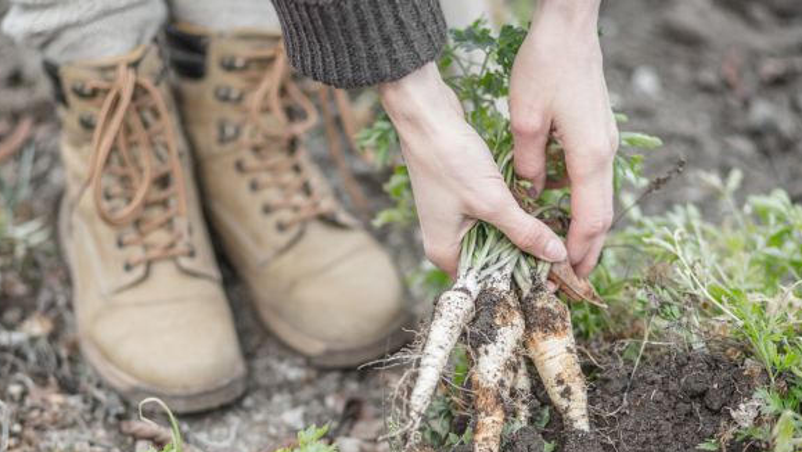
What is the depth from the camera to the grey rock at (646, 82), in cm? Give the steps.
Edges: (647, 66), (647, 97)
True size across the line of sight: about 13.5 cm
Size in the image = 97 - 66 = 31 px
Focal length: about 850 px
Distance = focal length * true size / size in the image = 850 * 13.5 / 31 = 370.2 cm
